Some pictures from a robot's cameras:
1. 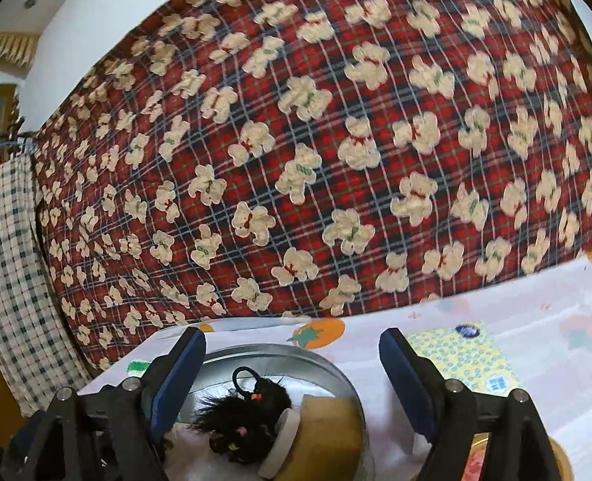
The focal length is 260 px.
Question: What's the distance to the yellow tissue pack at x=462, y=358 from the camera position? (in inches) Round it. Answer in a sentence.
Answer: The yellow tissue pack at x=462, y=358 has a depth from the camera of 7 inches.

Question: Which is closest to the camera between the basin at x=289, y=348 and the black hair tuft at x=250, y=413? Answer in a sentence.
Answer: Depth-wise, of the basin at x=289, y=348 and the black hair tuft at x=250, y=413, the nearer is the black hair tuft.

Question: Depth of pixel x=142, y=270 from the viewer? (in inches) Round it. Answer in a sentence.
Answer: The distance between the lens and pixel x=142, y=270 is 20 inches.

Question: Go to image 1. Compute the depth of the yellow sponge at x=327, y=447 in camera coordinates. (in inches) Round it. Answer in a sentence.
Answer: Along the camera's viewing axis, the yellow sponge at x=327, y=447 is 5 inches out.

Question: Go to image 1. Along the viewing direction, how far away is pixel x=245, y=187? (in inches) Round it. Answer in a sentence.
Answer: Relative to the camera, pixel x=245, y=187 sits at a depth of 16 inches.

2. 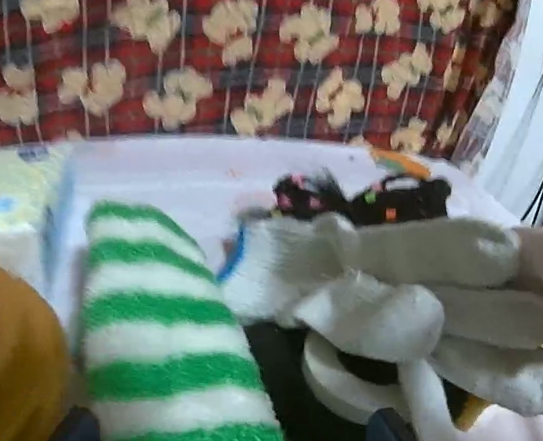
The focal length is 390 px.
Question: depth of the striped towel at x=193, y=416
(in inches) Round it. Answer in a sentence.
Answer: The striped towel at x=193, y=416 is at a depth of 4 inches.

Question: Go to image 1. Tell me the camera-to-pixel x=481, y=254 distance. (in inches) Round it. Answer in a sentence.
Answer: Measured from the camera, pixel x=481, y=254 is 14 inches away.

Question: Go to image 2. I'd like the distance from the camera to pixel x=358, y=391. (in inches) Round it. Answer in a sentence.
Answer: Measured from the camera, pixel x=358, y=391 is 5 inches away.

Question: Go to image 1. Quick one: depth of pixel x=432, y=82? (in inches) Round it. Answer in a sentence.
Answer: The depth of pixel x=432, y=82 is 12 inches.

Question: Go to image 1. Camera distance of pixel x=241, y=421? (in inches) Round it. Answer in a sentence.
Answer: Along the camera's viewing axis, pixel x=241, y=421 is 6 inches out.

